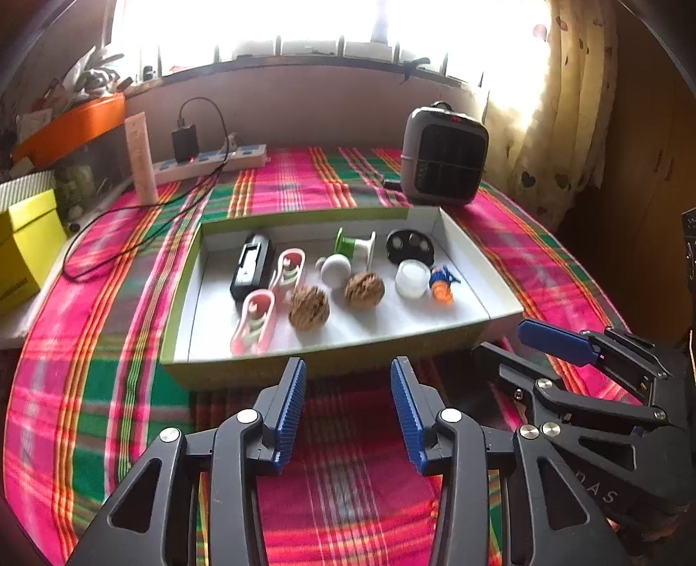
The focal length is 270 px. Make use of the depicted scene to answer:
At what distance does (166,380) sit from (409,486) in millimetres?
164

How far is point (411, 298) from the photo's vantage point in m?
0.21

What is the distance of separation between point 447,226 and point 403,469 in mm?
220

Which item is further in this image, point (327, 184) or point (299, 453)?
point (327, 184)

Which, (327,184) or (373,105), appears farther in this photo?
(373,105)

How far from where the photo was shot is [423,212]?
0.852 ft

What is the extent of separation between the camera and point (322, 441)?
13.3cm

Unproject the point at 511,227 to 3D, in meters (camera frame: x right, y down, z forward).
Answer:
(0.245, -0.101, 0.339)

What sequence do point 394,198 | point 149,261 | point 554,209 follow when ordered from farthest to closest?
point 554,209
point 394,198
point 149,261

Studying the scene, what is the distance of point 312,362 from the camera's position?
0.465 ft

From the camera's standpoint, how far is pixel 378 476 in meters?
0.12

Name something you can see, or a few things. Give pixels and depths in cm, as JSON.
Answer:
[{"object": "power strip", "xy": [209, 163], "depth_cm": 37.2}, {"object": "shallow box", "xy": [244, 370], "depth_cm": 13.3}, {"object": "white jar", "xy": [411, 279], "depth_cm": 20.6}, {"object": "grey fan heater", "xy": [444, 157], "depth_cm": 29.6}, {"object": "white knob", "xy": [335, 270], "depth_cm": 20.0}, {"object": "pale tube", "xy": [142, 159], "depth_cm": 25.7}]

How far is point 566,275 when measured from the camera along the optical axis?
0.27m

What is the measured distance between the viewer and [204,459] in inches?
2.39

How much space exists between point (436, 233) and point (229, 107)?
1.682 ft

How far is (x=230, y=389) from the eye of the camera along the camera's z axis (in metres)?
0.15

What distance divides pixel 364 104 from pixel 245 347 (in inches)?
23.45

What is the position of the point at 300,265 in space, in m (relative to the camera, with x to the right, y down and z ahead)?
(-0.038, -0.024, 0.211)
